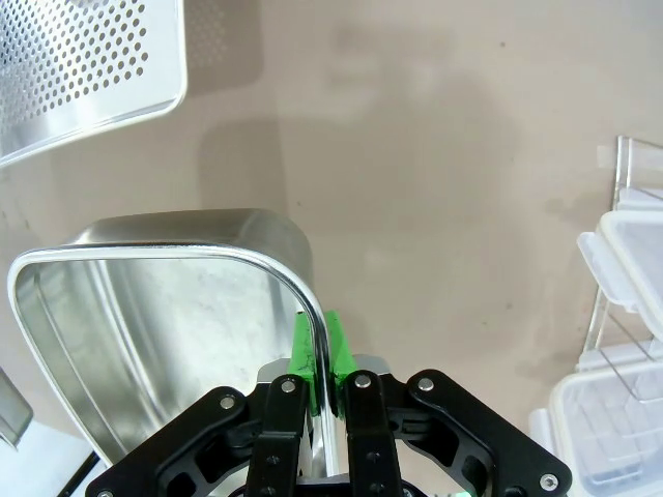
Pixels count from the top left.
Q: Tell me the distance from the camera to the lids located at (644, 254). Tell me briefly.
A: It's 7.3 inches away.
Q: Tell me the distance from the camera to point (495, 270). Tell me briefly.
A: It's 11.4 inches away.
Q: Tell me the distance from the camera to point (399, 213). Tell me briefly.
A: It's 11.2 inches away.
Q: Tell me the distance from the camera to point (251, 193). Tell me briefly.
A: It's 11.7 inches away.
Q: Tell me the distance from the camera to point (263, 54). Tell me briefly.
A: It's 10.0 inches away.
